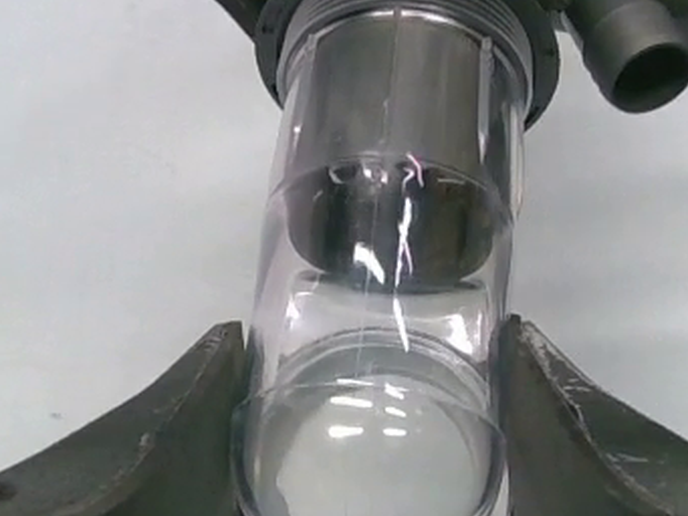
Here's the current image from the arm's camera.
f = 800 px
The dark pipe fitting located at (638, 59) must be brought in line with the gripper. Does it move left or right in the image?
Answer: Left
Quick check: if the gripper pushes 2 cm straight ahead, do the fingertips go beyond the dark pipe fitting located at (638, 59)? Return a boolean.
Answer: False
